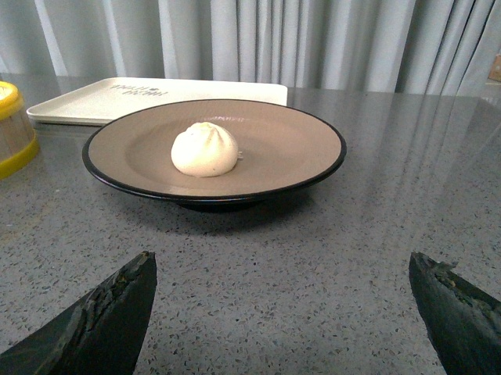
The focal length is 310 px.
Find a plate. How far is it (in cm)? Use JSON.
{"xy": [291, 148], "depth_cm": 30.1}
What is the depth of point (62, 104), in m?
0.515
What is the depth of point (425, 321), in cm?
9.0
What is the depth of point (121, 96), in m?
0.579
